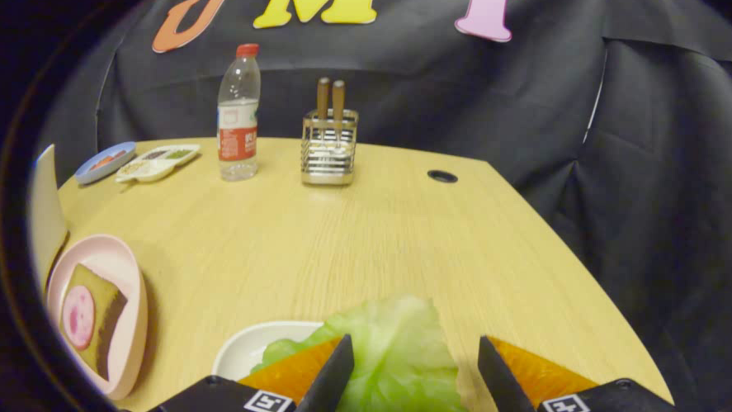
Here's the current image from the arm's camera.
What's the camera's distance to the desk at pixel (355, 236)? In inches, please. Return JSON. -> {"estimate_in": 11.2}
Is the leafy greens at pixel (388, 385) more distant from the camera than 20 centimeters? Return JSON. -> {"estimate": false}
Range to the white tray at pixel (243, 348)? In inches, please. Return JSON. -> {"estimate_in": 5.3}
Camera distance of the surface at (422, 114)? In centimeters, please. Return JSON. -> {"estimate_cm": 68.5}
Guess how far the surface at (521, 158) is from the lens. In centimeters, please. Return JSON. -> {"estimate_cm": 70.5}
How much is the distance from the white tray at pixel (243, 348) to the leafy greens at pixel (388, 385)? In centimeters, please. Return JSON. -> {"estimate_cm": 9.6}
